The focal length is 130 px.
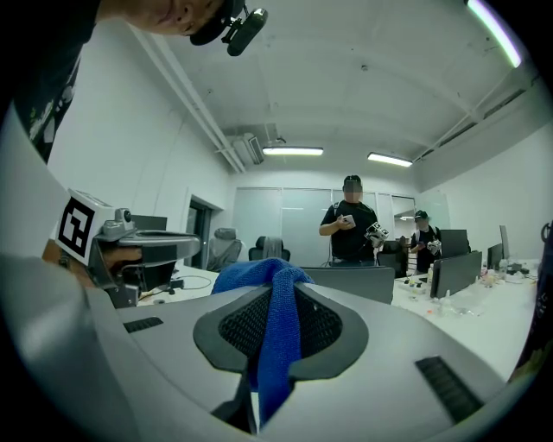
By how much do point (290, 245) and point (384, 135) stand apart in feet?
11.021

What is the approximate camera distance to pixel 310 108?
198.1 centimetres

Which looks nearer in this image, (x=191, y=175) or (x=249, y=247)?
(x=191, y=175)

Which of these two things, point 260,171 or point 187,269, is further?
point 260,171

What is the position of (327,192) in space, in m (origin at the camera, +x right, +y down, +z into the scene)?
(1.004, -0.630, 2.841)

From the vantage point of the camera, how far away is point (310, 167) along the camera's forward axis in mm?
2946

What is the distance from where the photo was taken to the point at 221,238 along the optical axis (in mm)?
1583

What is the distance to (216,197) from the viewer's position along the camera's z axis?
2616mm

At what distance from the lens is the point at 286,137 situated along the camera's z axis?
112.15 inches

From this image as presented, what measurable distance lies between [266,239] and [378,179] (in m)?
3.129

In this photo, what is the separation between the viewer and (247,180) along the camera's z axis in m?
3.014

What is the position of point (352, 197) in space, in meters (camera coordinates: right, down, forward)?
(0.693, -0.229, 1.223)

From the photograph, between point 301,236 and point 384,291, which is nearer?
point 384,291

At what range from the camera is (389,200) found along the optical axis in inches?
106.66

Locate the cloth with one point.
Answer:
[275, 345]

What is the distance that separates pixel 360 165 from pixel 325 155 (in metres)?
0.936

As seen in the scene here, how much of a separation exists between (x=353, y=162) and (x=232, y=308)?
3.645m

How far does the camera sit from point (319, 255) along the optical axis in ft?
8.734
